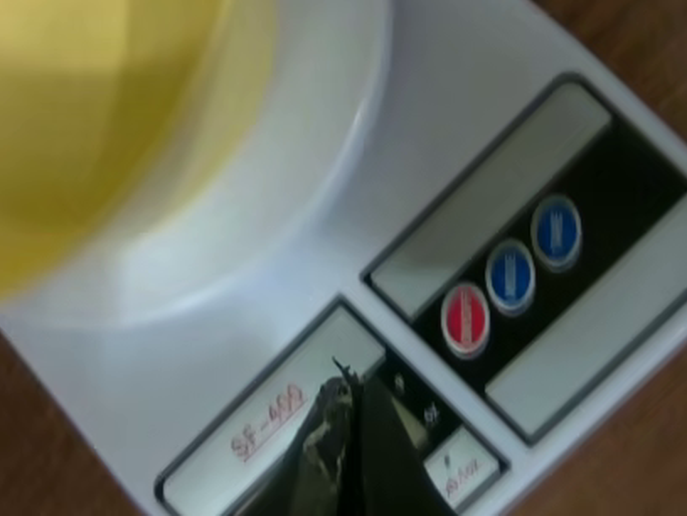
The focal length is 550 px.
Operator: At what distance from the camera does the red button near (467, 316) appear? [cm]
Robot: approximately 13 centimetres
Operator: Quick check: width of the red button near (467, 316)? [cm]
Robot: approximately 1 centimetre
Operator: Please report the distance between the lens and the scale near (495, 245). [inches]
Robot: approximately 5 inches
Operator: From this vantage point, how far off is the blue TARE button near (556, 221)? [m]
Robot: approximately 0.12 metres
